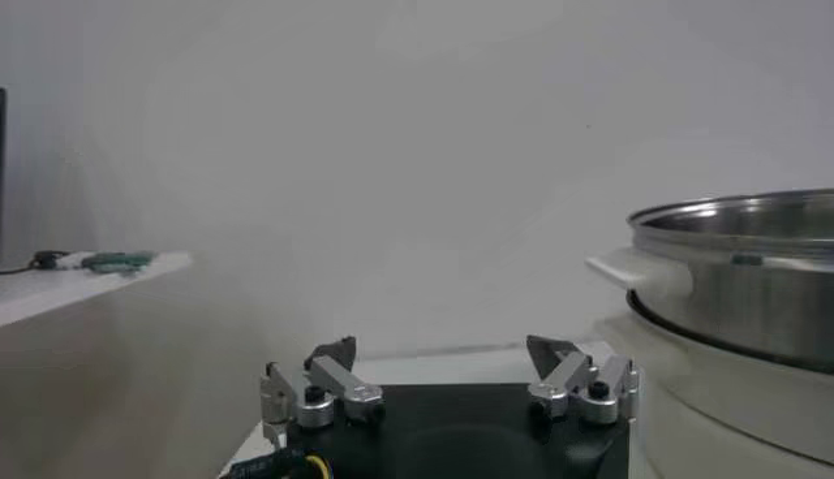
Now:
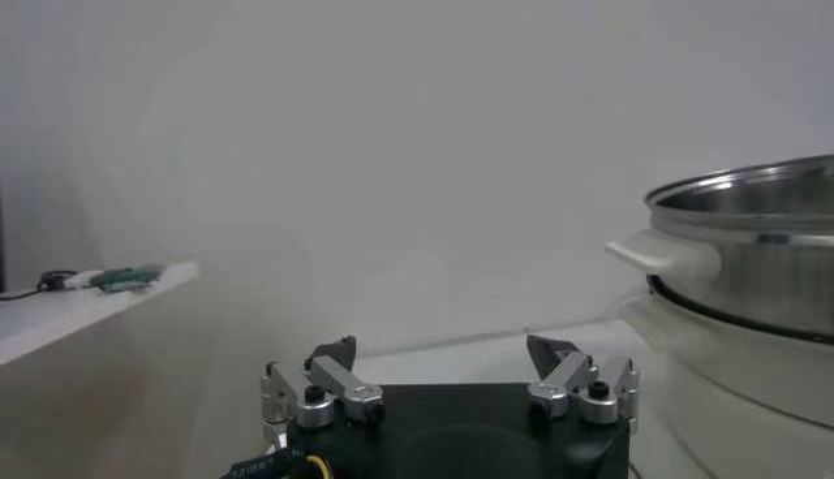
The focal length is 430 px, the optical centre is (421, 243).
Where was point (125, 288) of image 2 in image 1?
[115, 270]
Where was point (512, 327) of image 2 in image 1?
[499, 341]
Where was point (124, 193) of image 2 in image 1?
[125, 180]
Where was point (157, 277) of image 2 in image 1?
[147, 263]
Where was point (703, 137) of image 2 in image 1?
[696, 166]
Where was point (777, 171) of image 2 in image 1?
[758, 202]
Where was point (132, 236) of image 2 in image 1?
[129, 223]
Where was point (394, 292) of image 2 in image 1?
[383, 297]
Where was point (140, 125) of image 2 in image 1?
[147, 115]
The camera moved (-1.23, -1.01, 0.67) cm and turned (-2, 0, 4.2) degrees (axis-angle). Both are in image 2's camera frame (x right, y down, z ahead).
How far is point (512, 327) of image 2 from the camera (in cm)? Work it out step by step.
In image 1: (499, 341)
Lens distortion: small
Corrected for the turn = (499, 341) rotated by (2, 0, -4.2) degrees = (505, 319)
Disparity in y = 319 - 327 = -8 px, too small to triangulate
Estimated depth ~ 67.6 cm
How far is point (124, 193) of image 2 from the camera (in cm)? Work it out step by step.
In image 1: (125, 180)
Lens distortion: small
Corrected for the turn = (125, 180) rotated by (2, 0, -4.2) degrees = (119, 187)
Disparity in y = 187 - 193 = -6 px, too small to triangulate
Estimated depth ~ 65.0 cm
